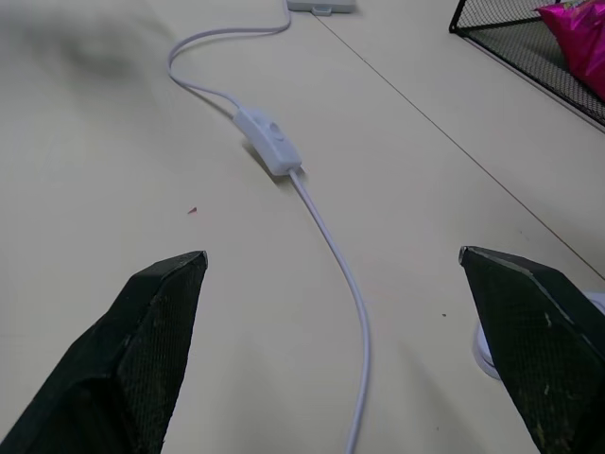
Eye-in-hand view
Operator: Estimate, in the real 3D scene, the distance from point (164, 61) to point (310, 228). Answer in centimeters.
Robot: Around 23.3 centimeters.
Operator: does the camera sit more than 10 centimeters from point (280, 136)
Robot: Yes
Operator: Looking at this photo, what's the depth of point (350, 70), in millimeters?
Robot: Approximately 384 millimeters.
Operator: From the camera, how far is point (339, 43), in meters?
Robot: It's 0.421 meters away.
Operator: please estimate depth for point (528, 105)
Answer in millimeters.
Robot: I'd say 379 millimeters.
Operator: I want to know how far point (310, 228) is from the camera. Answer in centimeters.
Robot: Estimated at 23.9 centimeters.
